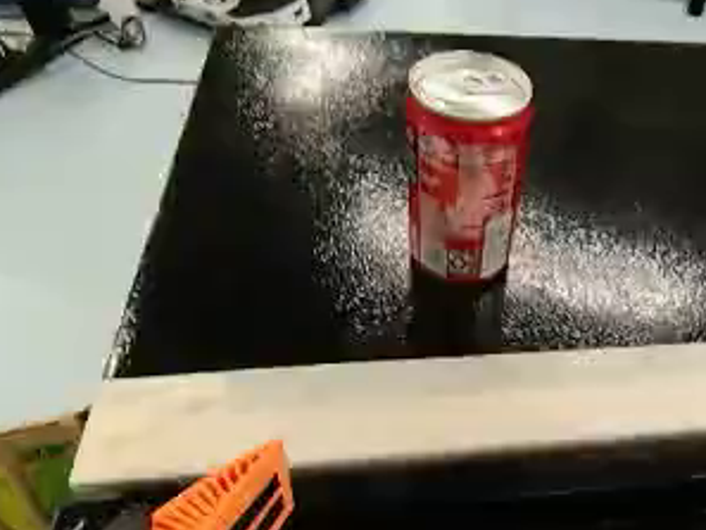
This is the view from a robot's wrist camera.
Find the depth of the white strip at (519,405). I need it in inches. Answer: 10.0
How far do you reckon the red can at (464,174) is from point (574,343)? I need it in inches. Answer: 4.1
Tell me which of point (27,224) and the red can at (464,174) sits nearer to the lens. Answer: red can at (464,174)
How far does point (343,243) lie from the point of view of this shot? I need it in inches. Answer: 13.5
